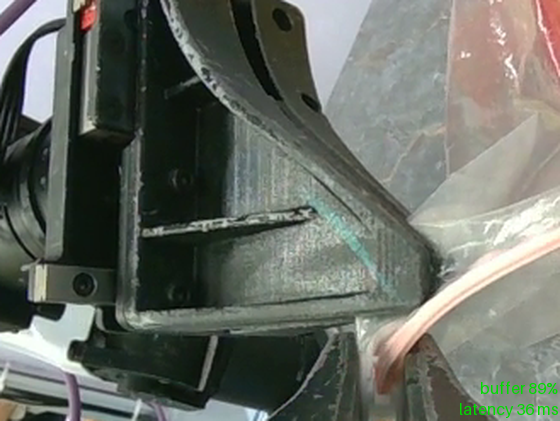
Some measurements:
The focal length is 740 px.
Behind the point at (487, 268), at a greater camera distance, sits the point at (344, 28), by 624 mm.
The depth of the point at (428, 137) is 477 mm.
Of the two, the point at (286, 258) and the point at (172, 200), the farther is the point at (172, 200).
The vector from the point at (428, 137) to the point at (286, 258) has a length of 326 mm.
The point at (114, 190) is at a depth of 209 mm.
